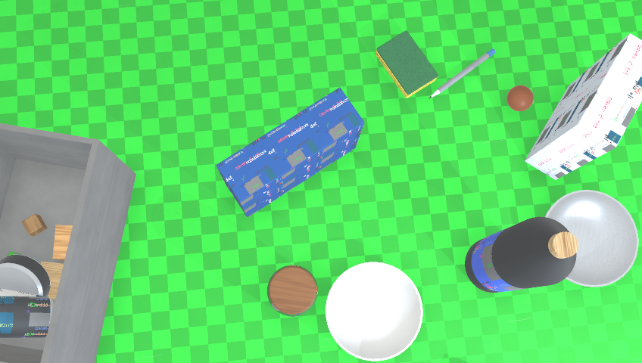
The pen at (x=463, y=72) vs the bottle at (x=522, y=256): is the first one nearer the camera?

nope

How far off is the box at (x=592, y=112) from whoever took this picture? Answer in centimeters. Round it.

94 centimeters

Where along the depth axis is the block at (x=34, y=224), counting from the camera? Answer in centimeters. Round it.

108 centimeters

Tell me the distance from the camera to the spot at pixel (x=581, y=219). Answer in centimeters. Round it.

114 centimeters

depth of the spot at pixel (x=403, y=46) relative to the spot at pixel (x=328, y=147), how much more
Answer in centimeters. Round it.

16 centimeters

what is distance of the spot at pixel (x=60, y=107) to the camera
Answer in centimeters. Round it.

115 centimeters

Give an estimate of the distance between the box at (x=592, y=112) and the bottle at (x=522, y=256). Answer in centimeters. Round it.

23 centimeters

